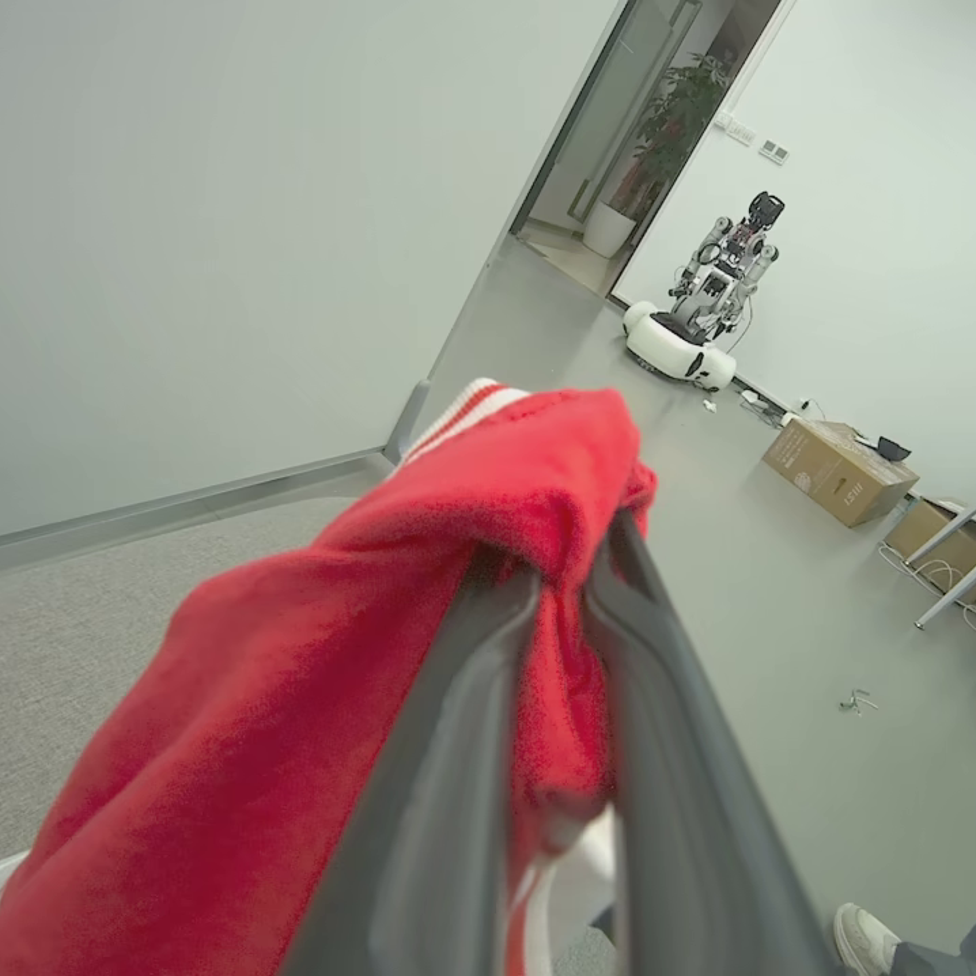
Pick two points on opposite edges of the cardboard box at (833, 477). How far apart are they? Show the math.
True size ≈ 31.3 cm
Edges: (816, 501), (857, 444)
Apparent size = sqrt((857 - 816)^2 + (501 - 444)^2) = 70 px
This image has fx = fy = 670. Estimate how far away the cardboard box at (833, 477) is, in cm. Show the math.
Depth = focal length * true size / apparent size = 670 * 31.3 / 70 = 299.6 cm
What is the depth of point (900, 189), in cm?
319.0
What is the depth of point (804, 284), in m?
3.482
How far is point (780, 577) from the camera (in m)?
2.208
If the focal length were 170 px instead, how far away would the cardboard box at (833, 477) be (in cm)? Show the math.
Depth = focal length * true size / apparent size = 170 * 31.3 / 70 = 76.0 cm
